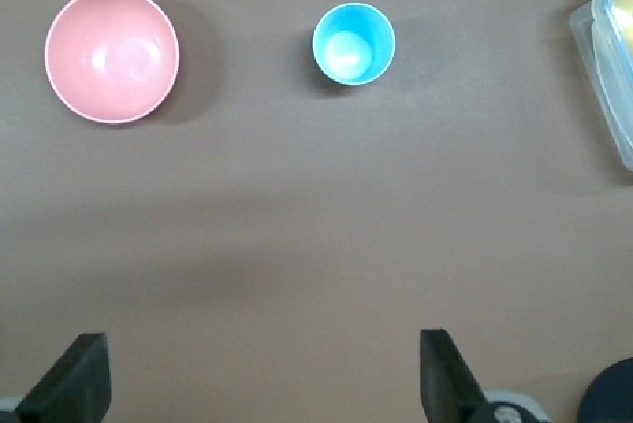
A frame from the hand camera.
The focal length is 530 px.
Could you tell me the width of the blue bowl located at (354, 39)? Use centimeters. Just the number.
8.3

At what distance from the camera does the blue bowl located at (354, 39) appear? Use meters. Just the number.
0.564

